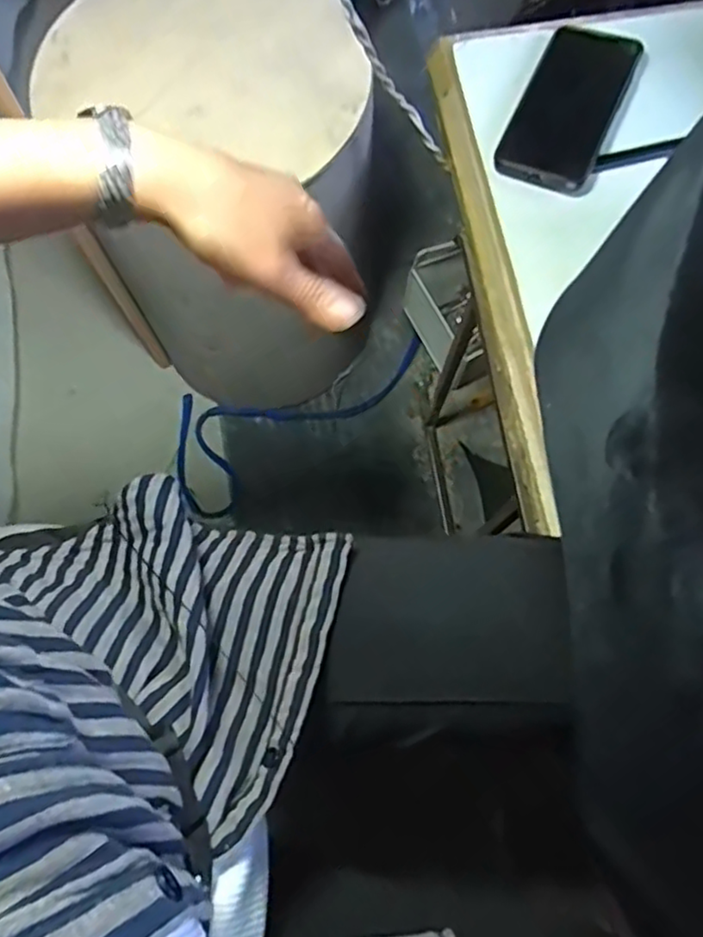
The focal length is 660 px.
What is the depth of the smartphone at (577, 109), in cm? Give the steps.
Opposite edges: (601, 32), (535, 186)
True span across the view ≈ 13.8 cm
Apparent span = sqrt((601 - 535)^2 + (186 - 32)^2) = 168 px
Depth = focal length * true span / apparent span = 660 * 13.8 / 168 = 54.2 cm
